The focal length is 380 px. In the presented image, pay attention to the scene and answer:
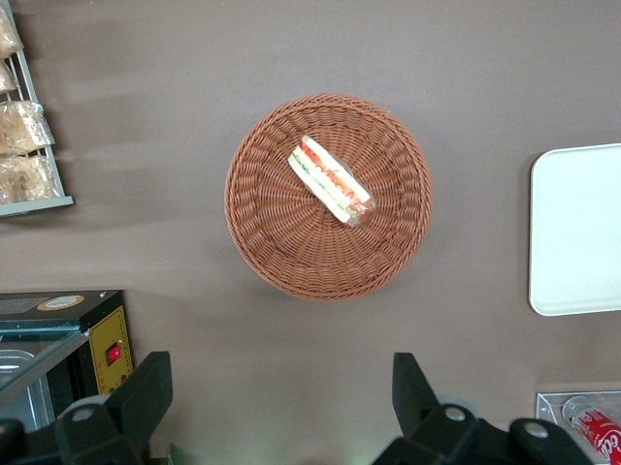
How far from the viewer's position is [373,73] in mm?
548

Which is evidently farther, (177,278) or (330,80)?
(177,278)

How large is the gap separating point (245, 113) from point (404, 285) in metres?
0.37

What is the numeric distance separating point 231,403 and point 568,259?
24.18 inches

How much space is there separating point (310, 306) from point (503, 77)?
0.46m

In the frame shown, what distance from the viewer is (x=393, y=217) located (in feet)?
1.89

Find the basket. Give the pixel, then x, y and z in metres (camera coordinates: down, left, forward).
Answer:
(260,237), at (0.000, 0.081, 0.581)

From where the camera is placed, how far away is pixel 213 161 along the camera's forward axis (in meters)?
0.58

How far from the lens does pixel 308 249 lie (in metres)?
0.59

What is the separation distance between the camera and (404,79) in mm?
549

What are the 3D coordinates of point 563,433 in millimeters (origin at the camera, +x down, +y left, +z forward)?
(50, -64, 95)

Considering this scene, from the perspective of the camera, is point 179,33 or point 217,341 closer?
point 179,33

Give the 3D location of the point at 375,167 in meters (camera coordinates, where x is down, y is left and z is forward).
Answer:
(-0.105, -0.094, 0.561)

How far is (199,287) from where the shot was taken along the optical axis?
2.041 feet

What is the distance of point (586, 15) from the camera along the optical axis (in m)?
0.53

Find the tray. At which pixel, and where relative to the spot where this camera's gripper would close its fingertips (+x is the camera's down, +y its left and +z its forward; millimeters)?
[583,232], offset (-60, -437, 424)

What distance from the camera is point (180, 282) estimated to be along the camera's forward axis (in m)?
0.62

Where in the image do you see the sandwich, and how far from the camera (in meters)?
(331, 182), 0.477 meters

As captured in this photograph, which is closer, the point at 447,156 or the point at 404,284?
the point at 447,156

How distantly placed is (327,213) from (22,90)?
490 mm
